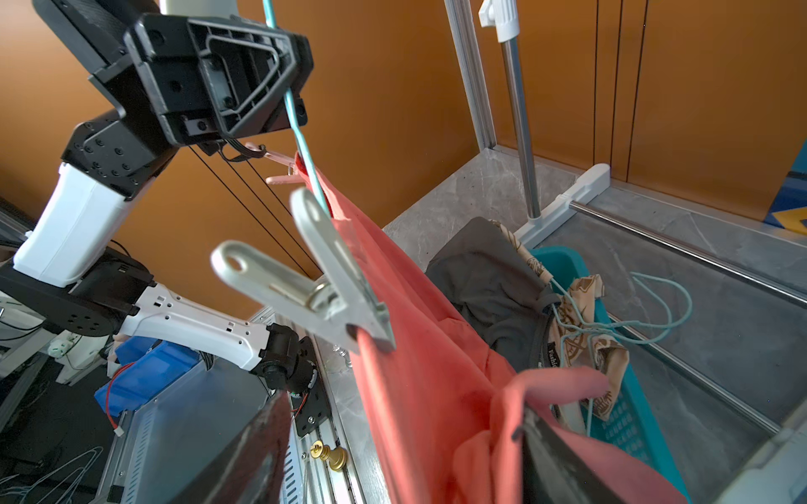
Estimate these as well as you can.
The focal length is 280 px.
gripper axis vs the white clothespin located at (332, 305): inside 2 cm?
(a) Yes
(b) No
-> (b)
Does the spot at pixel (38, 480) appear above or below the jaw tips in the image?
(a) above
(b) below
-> (b)
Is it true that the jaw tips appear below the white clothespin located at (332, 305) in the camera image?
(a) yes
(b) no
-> (a)
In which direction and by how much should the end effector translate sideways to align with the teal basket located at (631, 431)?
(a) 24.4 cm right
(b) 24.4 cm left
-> (a)
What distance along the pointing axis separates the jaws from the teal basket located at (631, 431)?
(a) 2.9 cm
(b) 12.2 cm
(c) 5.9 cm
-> (b)
